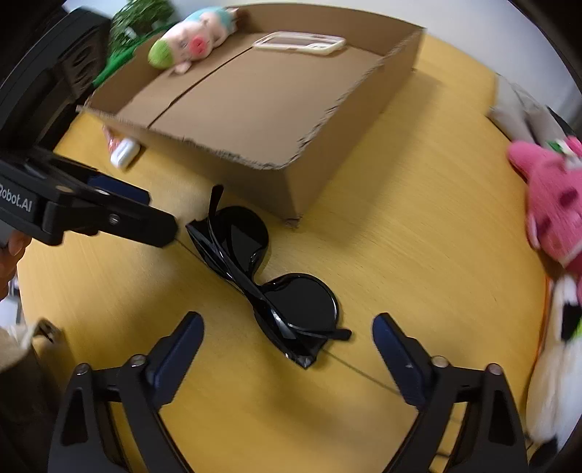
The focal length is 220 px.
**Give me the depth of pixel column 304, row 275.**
16.3 cm

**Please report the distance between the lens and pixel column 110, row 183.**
12.9 cm

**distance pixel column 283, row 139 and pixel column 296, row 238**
10.1 cm

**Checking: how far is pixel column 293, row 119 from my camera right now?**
20.5 cm

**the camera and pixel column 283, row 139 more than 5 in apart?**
yes

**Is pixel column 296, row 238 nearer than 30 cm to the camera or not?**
yes

